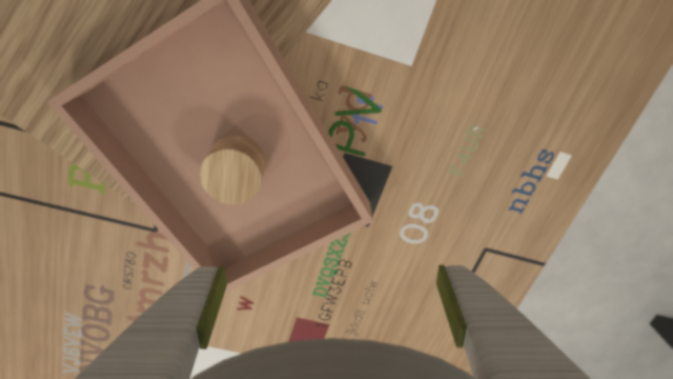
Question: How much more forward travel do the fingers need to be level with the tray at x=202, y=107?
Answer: Approximately 13.7 centimetres

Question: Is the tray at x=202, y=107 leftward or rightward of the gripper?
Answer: Left

